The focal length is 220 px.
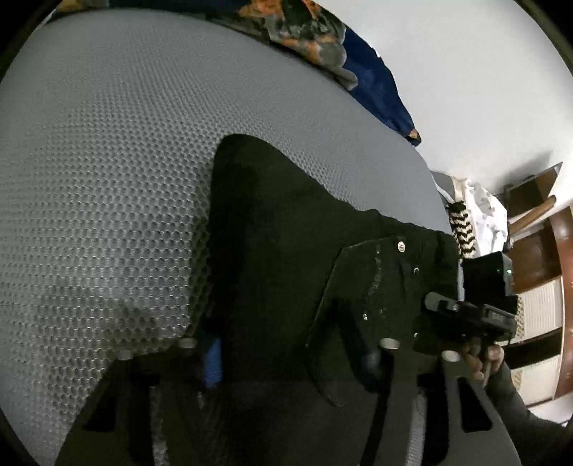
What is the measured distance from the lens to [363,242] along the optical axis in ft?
0.520

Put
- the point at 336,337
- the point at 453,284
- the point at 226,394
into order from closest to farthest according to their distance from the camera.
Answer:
the point at 226,394 → the point at 336,337 → the point at 453,284

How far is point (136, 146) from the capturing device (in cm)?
11.8

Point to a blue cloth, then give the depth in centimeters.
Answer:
(376, 89), 38.4 centimeters

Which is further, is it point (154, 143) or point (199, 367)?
point (154, 143)

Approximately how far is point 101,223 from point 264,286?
0.105 meters

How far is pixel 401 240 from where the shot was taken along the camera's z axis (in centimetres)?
19.6

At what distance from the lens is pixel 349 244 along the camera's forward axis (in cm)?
14.8

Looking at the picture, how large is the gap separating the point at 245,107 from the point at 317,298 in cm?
19.1

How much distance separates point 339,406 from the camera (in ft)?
0.343

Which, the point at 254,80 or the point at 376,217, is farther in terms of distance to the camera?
the point at 254,80

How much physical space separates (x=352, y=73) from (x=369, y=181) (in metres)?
0.260

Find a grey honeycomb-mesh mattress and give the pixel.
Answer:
[107,161]

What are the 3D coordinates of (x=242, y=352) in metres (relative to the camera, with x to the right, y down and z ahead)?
(-0.022, 0.055, 0.098)

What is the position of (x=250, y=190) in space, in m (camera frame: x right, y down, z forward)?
(-0.021, -0.029, 0.122)

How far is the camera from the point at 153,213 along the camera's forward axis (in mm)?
117

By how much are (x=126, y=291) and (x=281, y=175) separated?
0.116 meters

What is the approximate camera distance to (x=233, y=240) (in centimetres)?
11.5

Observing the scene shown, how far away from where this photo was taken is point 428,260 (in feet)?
0.694
